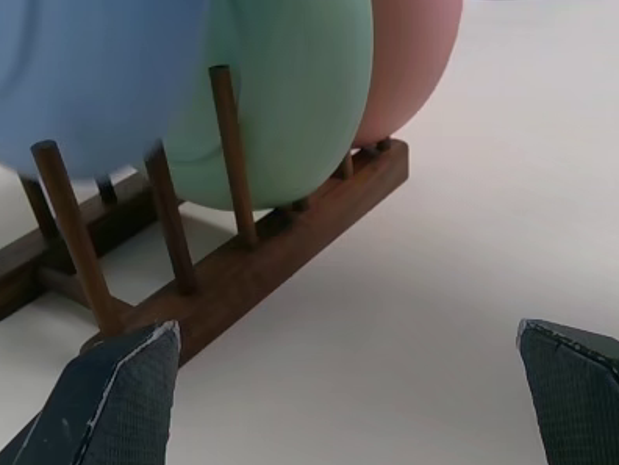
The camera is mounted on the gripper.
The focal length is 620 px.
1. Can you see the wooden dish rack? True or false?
true
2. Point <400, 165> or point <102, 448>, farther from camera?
point <400, 165>
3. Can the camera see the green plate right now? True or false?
true
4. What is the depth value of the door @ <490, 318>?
I don't see a door.
